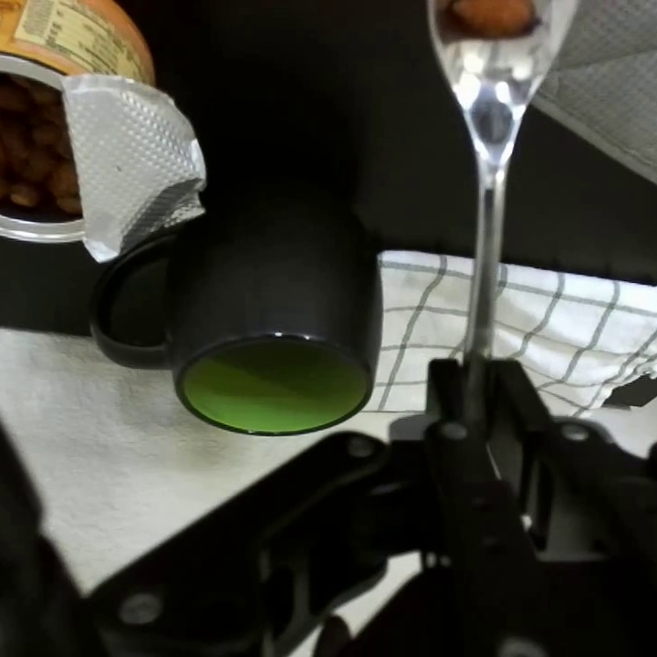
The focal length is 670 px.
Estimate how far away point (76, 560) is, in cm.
37.4
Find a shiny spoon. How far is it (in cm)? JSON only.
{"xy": [487, 210], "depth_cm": 16.0}
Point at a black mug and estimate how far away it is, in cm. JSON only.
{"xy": [277, 264], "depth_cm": 28.0}
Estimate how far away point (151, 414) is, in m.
0.429
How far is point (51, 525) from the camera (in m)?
0.378
